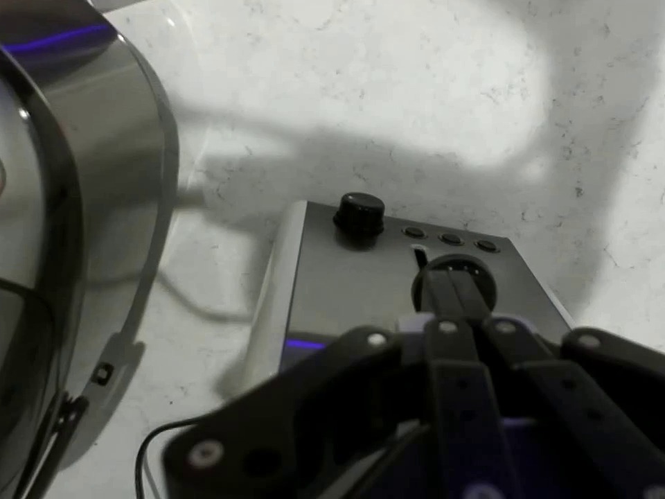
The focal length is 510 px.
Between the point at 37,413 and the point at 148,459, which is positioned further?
the point at 148,459

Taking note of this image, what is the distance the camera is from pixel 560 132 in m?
0.315

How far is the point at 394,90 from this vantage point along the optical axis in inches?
12.02

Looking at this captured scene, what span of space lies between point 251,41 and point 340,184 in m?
0.100

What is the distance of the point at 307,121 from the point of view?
0.314 m

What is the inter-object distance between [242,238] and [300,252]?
0.344 feet

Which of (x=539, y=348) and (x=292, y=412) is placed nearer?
(x=292, y=412)

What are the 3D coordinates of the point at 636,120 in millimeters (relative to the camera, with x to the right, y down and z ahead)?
(190, -81, 311)

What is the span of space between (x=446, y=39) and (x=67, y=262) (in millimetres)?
230

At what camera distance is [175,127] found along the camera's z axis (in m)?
0.316

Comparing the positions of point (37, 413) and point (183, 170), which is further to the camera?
point (183, 170)

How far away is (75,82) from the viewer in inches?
7.82

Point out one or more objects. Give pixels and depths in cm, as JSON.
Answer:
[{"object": "dial", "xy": [359, 215], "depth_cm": 27.8}]

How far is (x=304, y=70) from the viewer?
0.987 ft

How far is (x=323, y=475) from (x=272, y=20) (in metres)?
0.257

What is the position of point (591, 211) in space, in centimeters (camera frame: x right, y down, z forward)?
(17.6, -2.6, 33.9)

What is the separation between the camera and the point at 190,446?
88mm

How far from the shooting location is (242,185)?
0.333m
